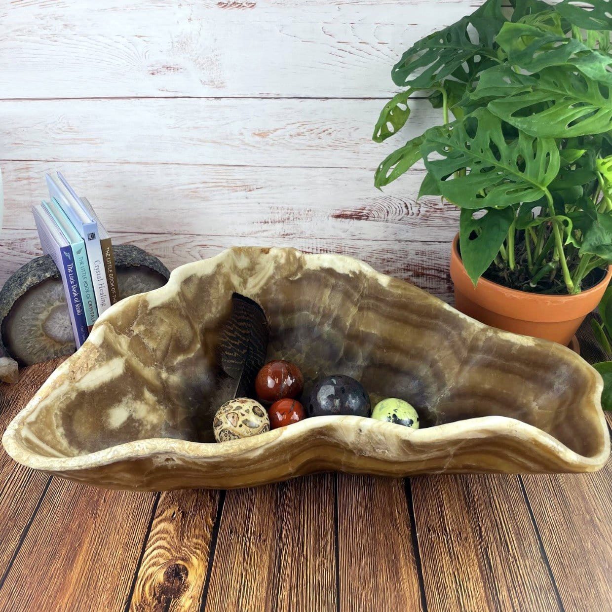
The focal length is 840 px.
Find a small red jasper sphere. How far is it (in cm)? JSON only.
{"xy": [279, 381], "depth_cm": 81.1}
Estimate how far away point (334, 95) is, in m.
0.910
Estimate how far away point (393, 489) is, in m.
0.793
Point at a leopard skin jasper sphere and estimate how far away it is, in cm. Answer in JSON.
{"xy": [240, 420], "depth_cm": 75.4}
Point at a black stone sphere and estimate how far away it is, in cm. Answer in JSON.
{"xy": [338, 398], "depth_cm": 76.5}
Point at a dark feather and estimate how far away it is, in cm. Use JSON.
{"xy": [244, 344], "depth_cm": 83.1}
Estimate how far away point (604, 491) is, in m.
0.802
